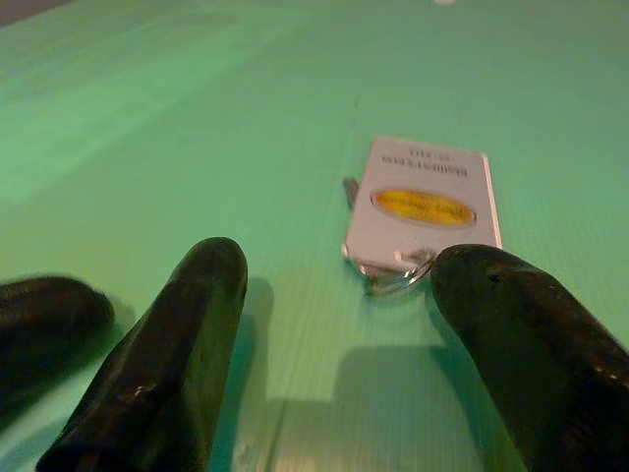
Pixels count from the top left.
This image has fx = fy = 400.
1. Looking at this photo, would you say the spot at pixel [457, 414] is nearer to the camera than the spot at pixel [115, 70]?
A) No
B) Yes
B
2. Looking at this photo, would you say the spot at pixel [65, 136] is nearer to the camera than the spot at pixel [456, 338]?
A) No
B) Yes
A
3. Looking at this photo, would you say the spot at pixel [367, 289] is nearer to the camera than the spot at pixel [37, 369]?
A) No
B) Yes
A
